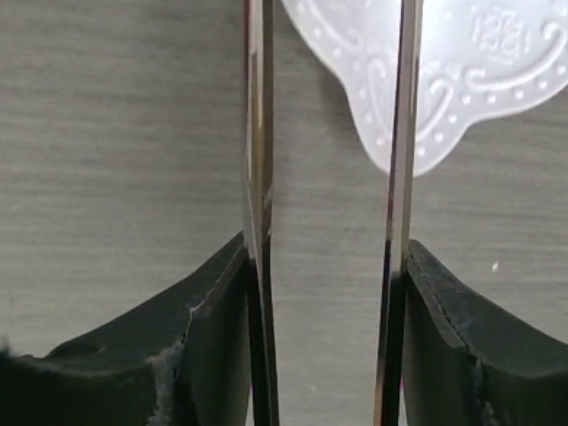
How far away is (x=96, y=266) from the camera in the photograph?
220mm

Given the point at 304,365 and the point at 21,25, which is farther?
the point at 304,365

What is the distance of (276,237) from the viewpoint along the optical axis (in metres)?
0.224

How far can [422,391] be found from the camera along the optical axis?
99 millimetres

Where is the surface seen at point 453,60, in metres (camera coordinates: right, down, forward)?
(0.063, -0.057, 0.205)

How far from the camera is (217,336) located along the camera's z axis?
0.317ft

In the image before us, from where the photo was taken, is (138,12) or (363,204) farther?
(363,204)

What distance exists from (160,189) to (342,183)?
0.225ft

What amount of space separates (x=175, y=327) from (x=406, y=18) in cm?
15.7

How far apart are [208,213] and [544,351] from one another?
0.161m

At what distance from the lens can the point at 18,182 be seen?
0.692 ft

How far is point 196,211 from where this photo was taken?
0.219 metres

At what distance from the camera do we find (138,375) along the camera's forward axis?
0.201ft

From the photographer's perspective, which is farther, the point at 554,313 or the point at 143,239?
the point at 554,313

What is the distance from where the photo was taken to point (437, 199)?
22.8 cm

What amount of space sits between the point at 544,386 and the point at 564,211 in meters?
0.217

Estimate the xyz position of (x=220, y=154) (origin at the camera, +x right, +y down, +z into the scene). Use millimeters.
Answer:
(-24, -22, 216)

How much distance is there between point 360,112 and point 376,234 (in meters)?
0.056

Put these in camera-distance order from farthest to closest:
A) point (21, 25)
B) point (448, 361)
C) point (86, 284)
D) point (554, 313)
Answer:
1. point (554, 313)
2. point (86, 284)
3. point (21, 25)
4. point (448, 361)

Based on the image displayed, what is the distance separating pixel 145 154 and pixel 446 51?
4.63 inches

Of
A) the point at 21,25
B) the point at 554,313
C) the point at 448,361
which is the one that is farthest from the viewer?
the point at 554,313

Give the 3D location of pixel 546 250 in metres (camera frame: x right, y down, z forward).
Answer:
(0.114, 0.016, 0.237)

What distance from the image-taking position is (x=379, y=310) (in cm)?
23.5
